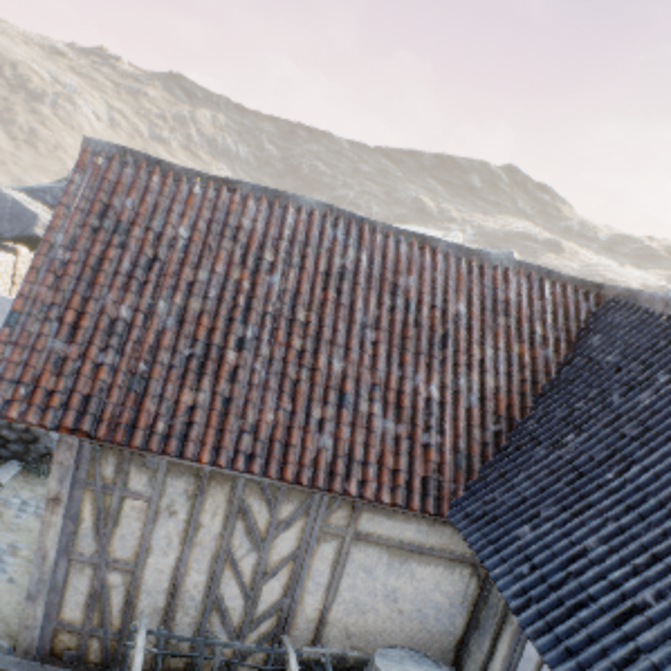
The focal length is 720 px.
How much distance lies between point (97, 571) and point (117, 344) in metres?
2.60

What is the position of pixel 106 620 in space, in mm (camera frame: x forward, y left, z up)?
(7964, 2657, -3310)

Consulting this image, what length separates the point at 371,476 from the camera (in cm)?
813

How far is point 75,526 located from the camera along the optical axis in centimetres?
776

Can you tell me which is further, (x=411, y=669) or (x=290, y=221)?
(x=290, y=221)

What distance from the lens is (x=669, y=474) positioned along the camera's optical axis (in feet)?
21.2

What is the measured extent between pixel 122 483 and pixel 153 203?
3894mm

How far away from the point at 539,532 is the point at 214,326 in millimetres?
4424

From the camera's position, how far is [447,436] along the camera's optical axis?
8755mm

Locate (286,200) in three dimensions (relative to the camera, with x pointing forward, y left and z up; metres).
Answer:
(10.30, 0.71, 1.85)

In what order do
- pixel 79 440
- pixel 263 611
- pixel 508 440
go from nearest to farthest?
pixel 79 440
pixel 263 611
pixel 508 440

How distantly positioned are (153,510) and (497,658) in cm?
426

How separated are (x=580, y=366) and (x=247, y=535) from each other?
483 cm

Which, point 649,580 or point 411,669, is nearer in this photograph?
point 649,580

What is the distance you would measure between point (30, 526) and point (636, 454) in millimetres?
9103

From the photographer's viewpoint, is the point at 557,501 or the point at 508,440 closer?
the point at 557,501

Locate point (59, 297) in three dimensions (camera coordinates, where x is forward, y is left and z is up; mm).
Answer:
(8357, 3230, 420)

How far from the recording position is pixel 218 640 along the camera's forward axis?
776cm

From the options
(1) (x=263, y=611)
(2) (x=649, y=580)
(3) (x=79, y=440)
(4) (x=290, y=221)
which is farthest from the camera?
(4) (x=290, y=221)

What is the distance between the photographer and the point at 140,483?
25.6 feet

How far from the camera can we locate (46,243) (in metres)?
8.73

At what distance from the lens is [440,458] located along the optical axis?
856 cm

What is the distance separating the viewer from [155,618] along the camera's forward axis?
8066 millimetres
